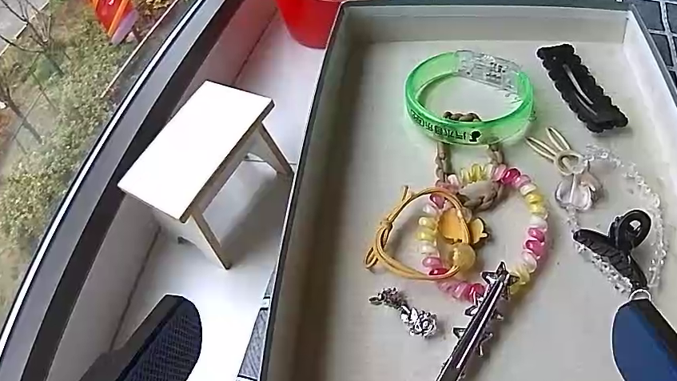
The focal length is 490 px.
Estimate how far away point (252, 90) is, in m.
1.189
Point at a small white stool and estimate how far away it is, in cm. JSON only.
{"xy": [206, 164], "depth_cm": 78.3}
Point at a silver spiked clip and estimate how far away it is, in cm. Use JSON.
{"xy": [474, 326], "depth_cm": 20.3}
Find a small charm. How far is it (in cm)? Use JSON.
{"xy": [407, 313], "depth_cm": 21.7}
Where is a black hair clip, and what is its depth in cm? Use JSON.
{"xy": [584, 86], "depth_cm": 29.6}
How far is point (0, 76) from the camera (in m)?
0.585
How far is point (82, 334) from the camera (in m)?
0.699
